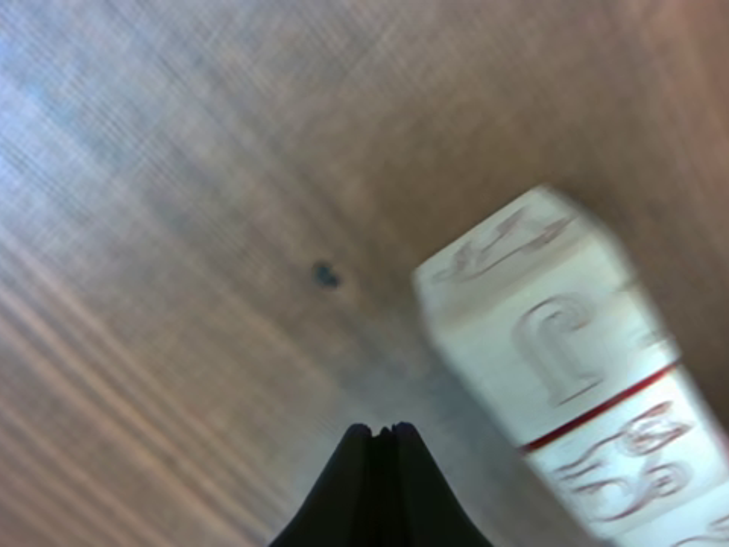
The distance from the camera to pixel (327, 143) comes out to 9.5 cm.
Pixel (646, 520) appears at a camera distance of 9.2 cm.
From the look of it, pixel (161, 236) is 10.3 cm from the camera.
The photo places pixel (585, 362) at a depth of 7.8 cm.
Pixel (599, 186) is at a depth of 9.8 cm.
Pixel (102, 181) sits 9.9 cm from the camera.
